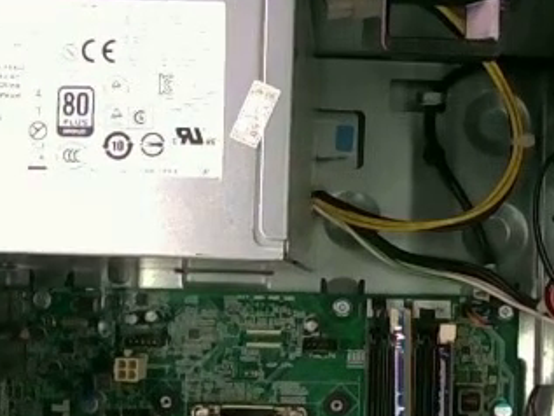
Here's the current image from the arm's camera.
Camera-wise, pixel (266, 130) or pixel (450, 173), which is closer?
pixel (266, 130)
Tell me how far it is between pixel (266, 130) and pixel (542, 355). (Unit: m)
0.195 m
Depth reading at pixel (175, 72)? (Unit: m)
0.174 m
Report the depth value at pixel (470, 287). (Unit: m)
0.300 m
How far would I have to move to get from pixel (242, 413) to pixel (311, 380) in a straight line? (Unit: m)
0.034 m
What distance separates pixel (242, 413) from the camera? (Unit: m)
0.300 m
